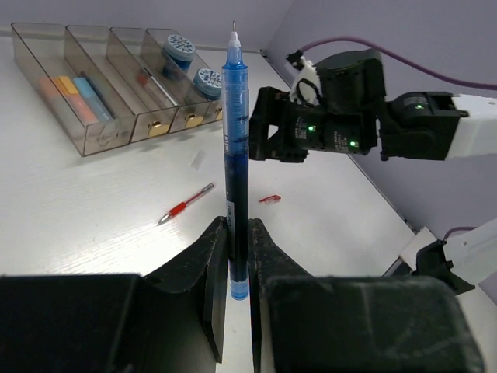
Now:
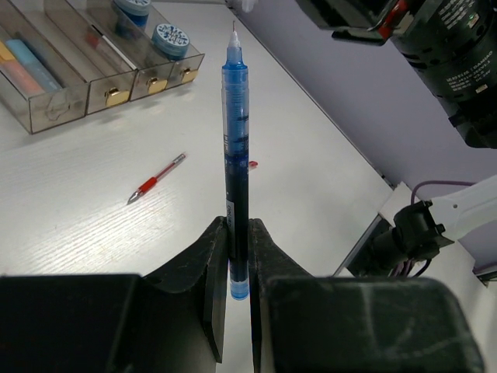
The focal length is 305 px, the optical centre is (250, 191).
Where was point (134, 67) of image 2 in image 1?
[176, 104]
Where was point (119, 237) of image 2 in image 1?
[148, 254]
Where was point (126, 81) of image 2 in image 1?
[167, 115]
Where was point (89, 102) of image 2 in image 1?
[134, 132]
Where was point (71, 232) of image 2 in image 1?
[106, 245]
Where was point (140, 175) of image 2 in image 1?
[172, 199]
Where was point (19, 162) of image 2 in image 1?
[70, 179]
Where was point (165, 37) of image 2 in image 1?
[205, 80]
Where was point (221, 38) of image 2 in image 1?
[254, 82]
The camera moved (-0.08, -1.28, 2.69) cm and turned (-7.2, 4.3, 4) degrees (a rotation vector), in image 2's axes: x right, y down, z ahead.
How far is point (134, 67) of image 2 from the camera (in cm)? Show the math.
In image 1: (176, 104)
Lens distortion: small
Without the rotation = (176, 104) rotated by (7.2, -4.3, -4) degrees = (140, 65)
Parallax in x = 140 - 134 = 6 px, too small to triangulate
Depth ≈ 52.4 cm
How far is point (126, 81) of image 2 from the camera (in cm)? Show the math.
In image 1: (167, 115)
Lens distortion: small
Without the rotation = (167, 115) rotated by (7.2, -4.3, -4) degrees = (131, 78)
Parallax in x = 131 - 126 = 5 px, too small to triangulate
Depth ≈ 45.1 cm
